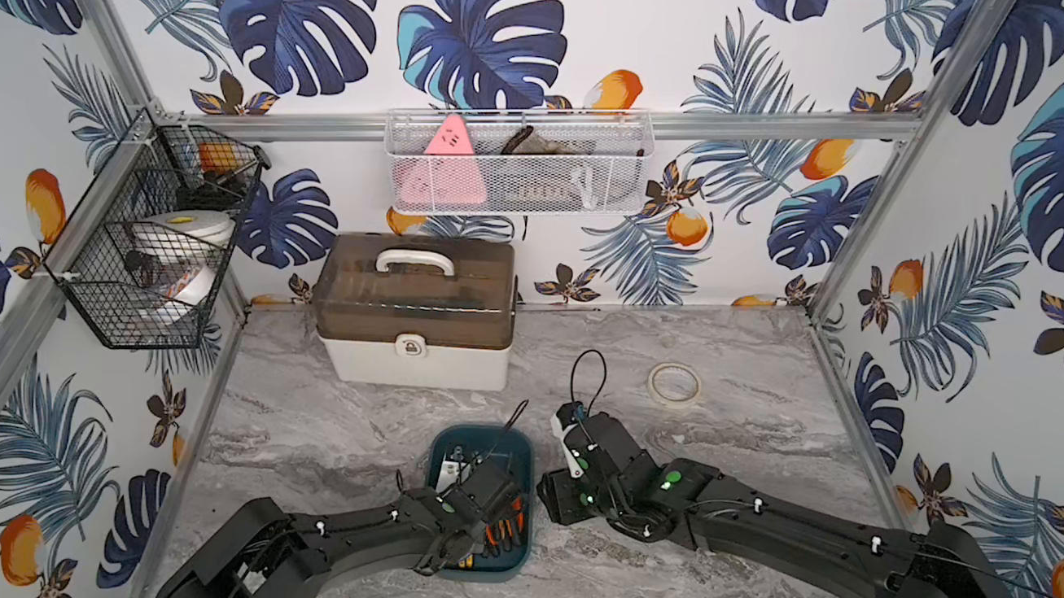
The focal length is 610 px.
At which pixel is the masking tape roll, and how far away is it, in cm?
(689, 399), 108.9 cm
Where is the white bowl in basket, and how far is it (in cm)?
(186, 250), 81.9 cm
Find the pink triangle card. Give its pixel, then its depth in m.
(447, 173), 0.885 m
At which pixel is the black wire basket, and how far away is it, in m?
(142, 256), 0.820 m
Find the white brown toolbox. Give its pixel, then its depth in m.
(433, 308), 0.939 m
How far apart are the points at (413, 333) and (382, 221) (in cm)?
26.6
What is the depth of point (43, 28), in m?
0.742
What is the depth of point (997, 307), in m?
0.819
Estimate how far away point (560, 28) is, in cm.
85.5
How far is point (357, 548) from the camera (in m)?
0.530
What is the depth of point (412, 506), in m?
0.642
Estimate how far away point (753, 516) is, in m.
0.547
